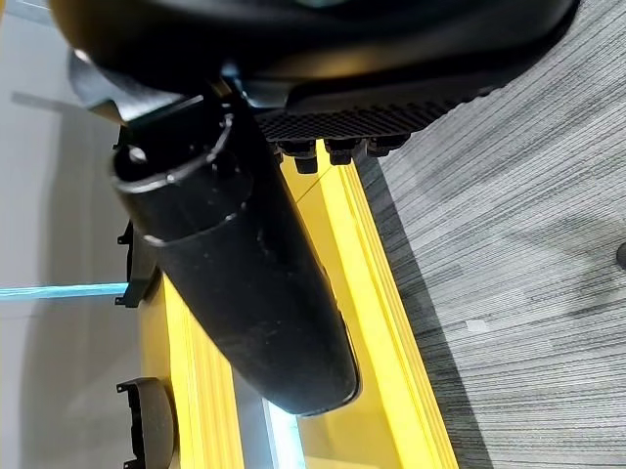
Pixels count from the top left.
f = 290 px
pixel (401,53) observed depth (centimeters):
4.7
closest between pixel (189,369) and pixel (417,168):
pixel (189,369)
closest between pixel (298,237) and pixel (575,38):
pixel (298,237)
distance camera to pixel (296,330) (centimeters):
7.3
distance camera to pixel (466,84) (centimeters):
5.3
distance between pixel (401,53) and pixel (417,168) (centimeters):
90.6
